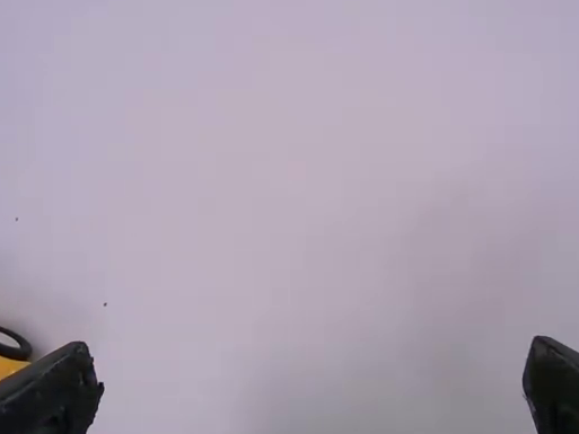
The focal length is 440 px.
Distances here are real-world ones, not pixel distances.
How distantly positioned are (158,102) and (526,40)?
19.8 centimetres

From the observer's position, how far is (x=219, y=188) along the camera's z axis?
0.711 feet

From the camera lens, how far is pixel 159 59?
0.829 ft

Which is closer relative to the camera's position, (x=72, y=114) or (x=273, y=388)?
(x=273, y=388)

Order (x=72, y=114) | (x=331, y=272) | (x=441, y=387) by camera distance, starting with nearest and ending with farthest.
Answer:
(x=441, y=387)
(x=331, y=272)
(x=72, y=114)

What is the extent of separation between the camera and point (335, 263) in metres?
0.195

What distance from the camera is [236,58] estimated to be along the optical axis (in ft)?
0.802

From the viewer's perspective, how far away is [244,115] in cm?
23.0

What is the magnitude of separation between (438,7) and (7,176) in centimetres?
25.1

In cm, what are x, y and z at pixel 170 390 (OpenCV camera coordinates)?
(-4.9, 7.2, 18.7)

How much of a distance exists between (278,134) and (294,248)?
0.198ft

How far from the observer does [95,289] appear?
0.683ft

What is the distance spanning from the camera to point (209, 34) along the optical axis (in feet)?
0.833

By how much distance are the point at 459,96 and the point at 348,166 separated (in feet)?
0.221

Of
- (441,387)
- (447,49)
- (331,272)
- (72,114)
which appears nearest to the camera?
(441,387)

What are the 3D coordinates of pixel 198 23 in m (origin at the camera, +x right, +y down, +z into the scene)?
(-0.054, -0.114, 0.258)

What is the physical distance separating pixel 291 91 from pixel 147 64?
0.088 metres

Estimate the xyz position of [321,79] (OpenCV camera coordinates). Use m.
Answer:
(0.017, -0.073, 0.231)

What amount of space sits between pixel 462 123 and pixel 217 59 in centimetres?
13.6

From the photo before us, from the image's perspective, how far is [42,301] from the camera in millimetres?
210

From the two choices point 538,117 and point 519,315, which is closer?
point 519,315

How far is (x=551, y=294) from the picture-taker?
176mm

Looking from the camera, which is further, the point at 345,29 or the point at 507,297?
the point at 345,29
